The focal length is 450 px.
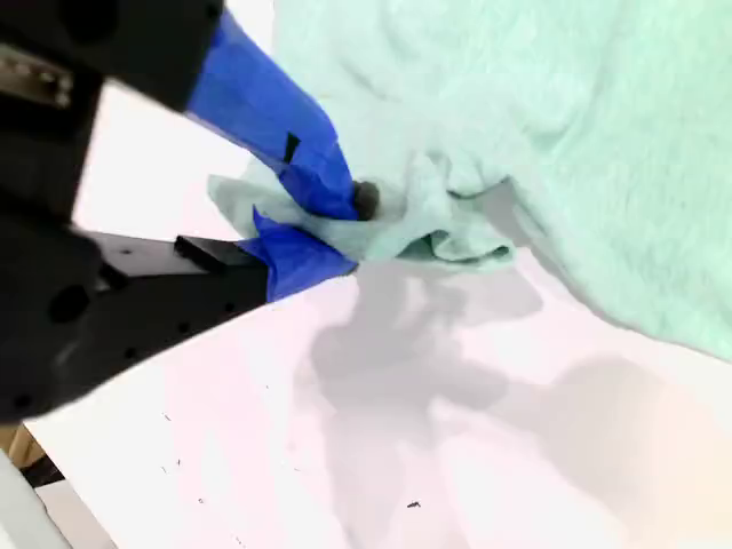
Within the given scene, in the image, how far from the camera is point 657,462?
0.107m

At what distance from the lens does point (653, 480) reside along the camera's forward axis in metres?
0.108

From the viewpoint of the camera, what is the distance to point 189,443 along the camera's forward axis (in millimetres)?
225

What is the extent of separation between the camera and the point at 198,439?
0.220m

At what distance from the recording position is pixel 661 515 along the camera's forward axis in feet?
0.352

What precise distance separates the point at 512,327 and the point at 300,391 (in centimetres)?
9.0

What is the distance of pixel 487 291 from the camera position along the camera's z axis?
13.2cm

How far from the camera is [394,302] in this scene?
5.96 inches

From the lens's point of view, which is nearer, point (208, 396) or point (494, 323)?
point (494, 323)

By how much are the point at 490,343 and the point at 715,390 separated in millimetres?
53

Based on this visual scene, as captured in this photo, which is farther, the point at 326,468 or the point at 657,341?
the point at 326,468

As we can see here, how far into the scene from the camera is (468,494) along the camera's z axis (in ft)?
0.450

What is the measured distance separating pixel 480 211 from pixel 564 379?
0.051 metres

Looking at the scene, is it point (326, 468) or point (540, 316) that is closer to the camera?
point (540, 316)

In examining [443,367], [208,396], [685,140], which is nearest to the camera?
[685,140]

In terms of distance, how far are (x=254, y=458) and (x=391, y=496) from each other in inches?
2.81

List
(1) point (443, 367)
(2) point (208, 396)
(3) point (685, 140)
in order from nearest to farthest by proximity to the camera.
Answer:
(3) point (685, 140) → (1) point (443, 367) → (2) point (208, 396)

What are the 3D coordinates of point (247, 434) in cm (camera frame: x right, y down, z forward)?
(-5.4, 6.8, 19.8)

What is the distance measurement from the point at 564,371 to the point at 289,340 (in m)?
0.104

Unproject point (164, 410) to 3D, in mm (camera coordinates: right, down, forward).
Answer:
(-108, 68, 235)

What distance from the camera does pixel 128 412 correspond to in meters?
0.253

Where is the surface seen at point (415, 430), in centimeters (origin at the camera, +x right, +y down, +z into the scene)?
(1.5, 4.9, 14.7)

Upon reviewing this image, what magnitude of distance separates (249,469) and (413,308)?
0.369 ft
